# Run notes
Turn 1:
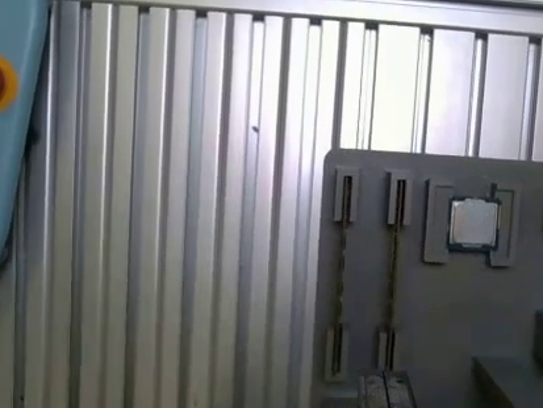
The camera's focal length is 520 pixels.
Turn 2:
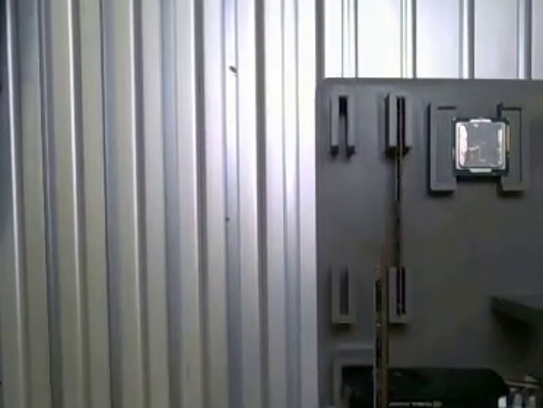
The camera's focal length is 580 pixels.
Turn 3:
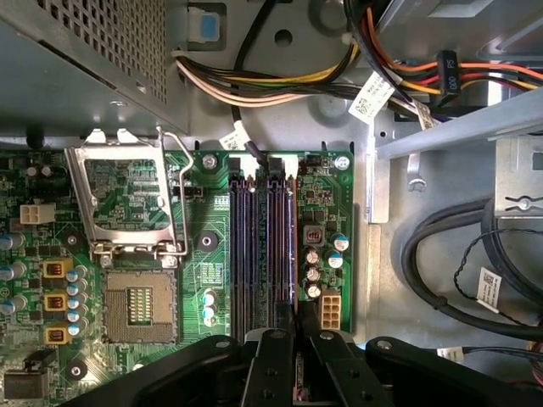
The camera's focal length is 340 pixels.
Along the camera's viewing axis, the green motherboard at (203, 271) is 19 cm out.
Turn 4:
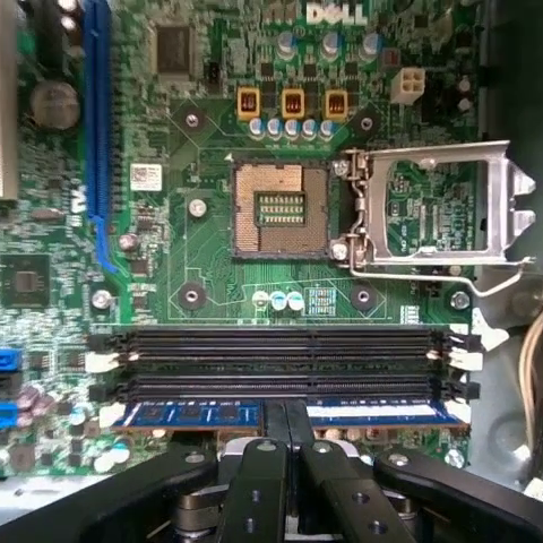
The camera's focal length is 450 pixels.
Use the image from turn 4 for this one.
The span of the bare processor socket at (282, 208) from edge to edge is 4 cm.
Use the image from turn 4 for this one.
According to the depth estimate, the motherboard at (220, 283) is 20 cm from the camera.
